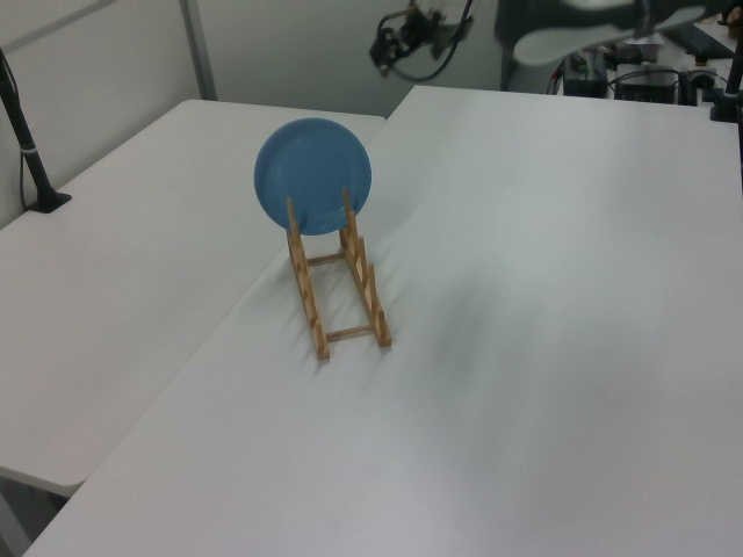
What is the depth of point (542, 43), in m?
0.800
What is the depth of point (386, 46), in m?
0.981
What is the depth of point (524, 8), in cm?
78.7
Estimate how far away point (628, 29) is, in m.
0.796
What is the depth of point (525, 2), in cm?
78.9
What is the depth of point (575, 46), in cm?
81.4
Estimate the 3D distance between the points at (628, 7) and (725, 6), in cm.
11.0
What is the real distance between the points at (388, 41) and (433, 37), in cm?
6.3
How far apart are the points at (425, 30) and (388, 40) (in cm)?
5.5
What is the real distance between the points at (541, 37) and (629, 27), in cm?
9.9
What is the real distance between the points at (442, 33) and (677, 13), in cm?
29.7
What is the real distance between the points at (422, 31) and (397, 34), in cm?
4.2
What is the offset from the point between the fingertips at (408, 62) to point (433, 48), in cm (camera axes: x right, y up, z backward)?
4.0, 2.3, -0.3
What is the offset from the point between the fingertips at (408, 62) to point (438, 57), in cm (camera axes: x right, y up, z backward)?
4.7, 0.8, -0.3
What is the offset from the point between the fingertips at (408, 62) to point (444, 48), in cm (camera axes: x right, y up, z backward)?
5.3, 1.4, 2.2
